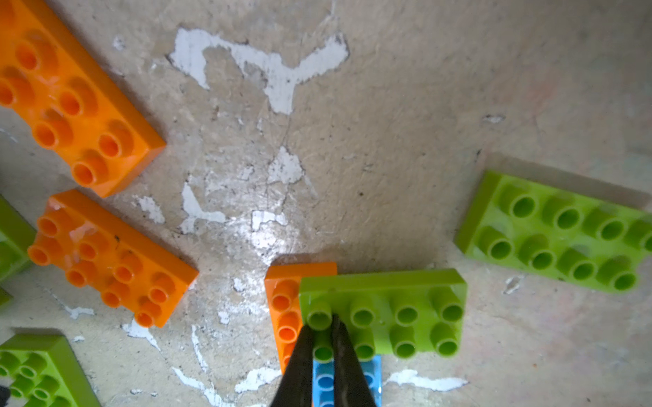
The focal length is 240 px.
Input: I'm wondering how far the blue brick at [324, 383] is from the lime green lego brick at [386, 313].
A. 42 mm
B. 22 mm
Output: A. 42 mm
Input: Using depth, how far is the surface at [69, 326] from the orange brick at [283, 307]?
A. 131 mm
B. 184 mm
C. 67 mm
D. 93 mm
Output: A. 131 mm
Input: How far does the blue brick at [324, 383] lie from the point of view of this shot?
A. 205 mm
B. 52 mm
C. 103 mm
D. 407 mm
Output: C. 103 mm
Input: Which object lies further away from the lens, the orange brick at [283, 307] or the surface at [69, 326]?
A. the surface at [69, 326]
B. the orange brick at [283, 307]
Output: A. the surface at [69, 326]
